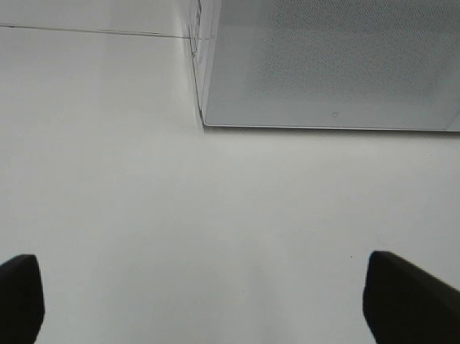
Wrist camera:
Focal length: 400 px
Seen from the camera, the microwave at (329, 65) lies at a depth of 18 inches.
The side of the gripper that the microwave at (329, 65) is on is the right.
